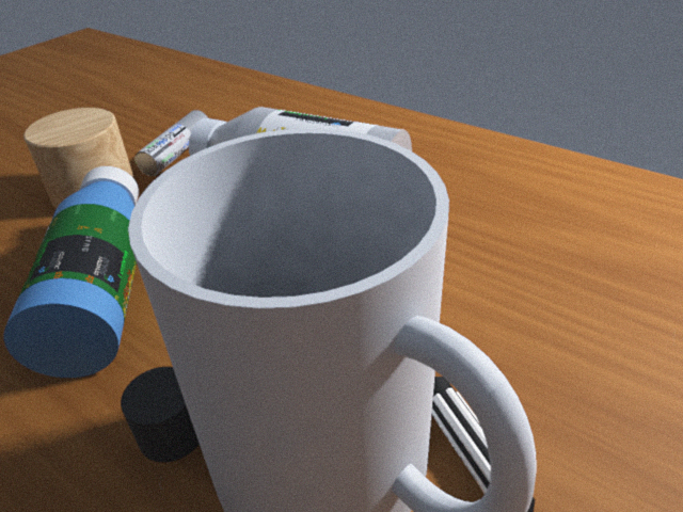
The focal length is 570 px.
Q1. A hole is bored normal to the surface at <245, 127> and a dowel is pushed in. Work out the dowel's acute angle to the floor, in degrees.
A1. 61

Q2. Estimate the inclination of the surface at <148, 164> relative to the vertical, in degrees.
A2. 0

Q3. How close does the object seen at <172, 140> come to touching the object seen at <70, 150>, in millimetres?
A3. 5

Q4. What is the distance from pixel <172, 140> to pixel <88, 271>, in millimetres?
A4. 167

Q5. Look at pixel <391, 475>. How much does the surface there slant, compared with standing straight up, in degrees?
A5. 1

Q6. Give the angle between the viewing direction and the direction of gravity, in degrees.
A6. 52

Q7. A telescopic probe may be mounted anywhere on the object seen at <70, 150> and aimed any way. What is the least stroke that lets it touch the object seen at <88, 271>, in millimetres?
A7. 12

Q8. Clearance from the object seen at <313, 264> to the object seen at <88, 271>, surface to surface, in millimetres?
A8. 54

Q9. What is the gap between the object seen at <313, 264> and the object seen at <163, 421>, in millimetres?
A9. 7

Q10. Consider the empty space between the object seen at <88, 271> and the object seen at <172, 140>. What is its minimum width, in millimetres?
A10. 46

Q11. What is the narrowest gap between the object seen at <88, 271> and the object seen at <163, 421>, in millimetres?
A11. 28

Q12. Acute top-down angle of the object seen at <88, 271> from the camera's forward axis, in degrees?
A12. 7

